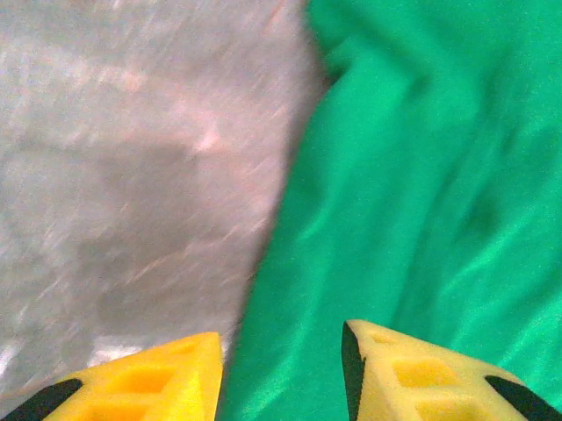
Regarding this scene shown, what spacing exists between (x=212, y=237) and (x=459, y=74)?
0.126 metres

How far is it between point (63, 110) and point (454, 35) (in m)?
0.154

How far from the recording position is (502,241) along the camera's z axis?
167 millimetres

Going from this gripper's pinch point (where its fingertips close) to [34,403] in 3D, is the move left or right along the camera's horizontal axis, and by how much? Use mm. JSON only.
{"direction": "left", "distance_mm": 43}

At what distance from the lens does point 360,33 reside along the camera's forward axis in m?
0.132

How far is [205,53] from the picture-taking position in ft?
0.398

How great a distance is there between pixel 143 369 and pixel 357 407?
0.158ft

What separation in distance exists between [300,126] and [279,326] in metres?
0.078

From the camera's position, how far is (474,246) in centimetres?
16.2

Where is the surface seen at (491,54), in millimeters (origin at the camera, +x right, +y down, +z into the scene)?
(96, -70, 153)

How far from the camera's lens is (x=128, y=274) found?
12.1cm

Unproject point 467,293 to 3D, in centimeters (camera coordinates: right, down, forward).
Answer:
(9.1, 3.9, 16.4)

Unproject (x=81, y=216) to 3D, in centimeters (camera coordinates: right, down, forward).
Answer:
(-6.5, 0.2, 11.4)

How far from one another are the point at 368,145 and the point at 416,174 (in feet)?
0.089

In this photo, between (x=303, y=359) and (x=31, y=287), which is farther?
(x=303, y=359)

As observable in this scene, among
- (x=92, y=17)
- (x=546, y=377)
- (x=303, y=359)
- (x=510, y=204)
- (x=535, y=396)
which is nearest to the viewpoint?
(x=535, y=396)

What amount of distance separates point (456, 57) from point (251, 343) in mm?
147

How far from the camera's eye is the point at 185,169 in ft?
0.405

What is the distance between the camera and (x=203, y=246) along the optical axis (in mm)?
128

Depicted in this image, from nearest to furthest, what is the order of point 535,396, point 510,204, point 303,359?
point 535,396 → point 303,359 → point 510,204

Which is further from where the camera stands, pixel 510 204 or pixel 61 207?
pixel 510 204

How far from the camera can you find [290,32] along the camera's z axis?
130mm

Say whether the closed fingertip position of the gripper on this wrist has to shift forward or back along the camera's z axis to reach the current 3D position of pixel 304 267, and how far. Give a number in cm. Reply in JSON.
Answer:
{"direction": "forward", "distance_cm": 4.1}

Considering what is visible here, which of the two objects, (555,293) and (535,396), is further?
(555,293)

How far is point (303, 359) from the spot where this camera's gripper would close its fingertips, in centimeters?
5.4

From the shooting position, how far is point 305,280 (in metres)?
0.135

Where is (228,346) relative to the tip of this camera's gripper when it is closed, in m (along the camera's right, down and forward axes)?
(-0.020, 0.018, 0.042)
